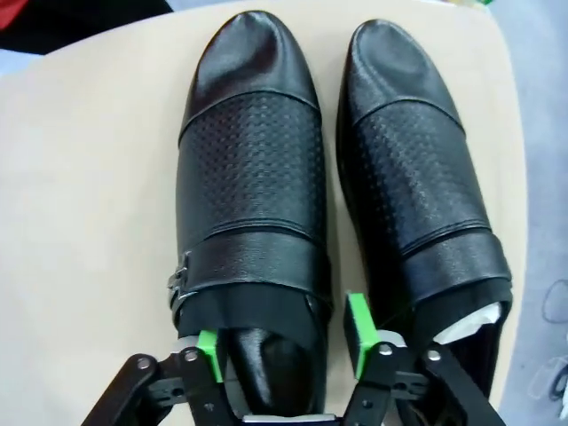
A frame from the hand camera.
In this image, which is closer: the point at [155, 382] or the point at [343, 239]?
The point at [155, 382]

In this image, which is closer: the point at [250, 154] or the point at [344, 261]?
The point at [250, 154]

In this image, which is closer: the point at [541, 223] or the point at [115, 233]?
The point at [115, 233]

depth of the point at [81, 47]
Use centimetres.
19.1 cm

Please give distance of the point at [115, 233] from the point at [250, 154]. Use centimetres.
13.0 cm

